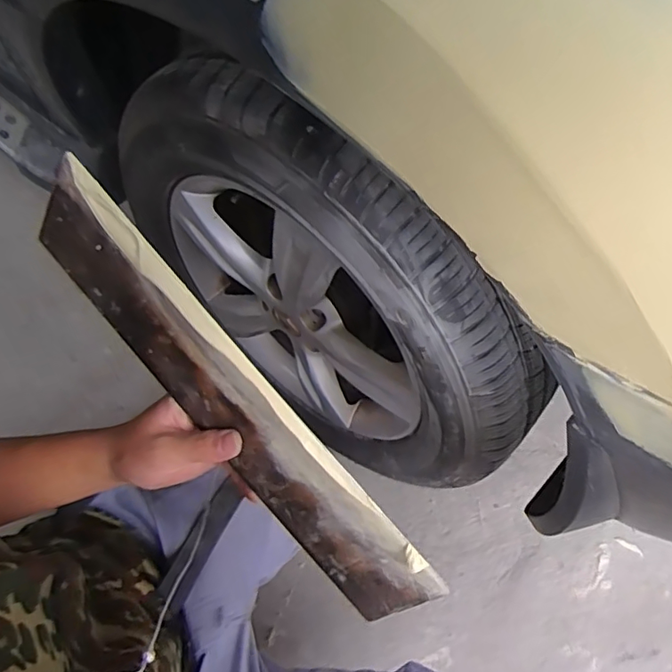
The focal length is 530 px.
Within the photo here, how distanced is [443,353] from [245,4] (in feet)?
1.08

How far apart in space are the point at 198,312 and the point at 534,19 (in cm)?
23.8

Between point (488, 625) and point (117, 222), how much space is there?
33.45 inches

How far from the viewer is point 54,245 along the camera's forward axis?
38.1cm

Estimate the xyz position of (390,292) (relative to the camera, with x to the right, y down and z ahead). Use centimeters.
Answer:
(5.0, -4.0, 48.8)

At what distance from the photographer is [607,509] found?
512 millimetres

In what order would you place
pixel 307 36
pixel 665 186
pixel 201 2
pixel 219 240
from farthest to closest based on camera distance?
pixel 219 240, pixel 201 2, pixel 307 36, pixel 665 186

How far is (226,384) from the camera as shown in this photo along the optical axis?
0.35 metres

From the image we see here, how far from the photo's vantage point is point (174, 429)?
38.0cm

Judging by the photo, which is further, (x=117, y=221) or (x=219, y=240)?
(x=219, y=240)

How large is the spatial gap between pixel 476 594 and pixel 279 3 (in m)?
0.90

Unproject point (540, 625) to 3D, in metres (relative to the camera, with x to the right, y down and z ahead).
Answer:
(0.335, 0.474, 0.864)

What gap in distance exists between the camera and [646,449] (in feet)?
1.25

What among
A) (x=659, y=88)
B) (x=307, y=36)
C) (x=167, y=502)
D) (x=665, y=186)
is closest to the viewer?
(x=659, y=88)

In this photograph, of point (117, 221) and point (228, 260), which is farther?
point (228, 260)

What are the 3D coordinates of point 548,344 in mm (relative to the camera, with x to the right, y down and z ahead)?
(146, 6, 360)

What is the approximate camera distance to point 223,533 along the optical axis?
24.90 inches

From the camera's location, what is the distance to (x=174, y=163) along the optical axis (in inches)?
23.79

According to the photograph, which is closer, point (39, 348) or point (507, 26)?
point (507, 26)

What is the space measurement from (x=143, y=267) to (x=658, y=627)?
0.98 m

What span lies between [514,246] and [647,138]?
93mm

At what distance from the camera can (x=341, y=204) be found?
0.46m

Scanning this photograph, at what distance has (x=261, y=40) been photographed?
311mm
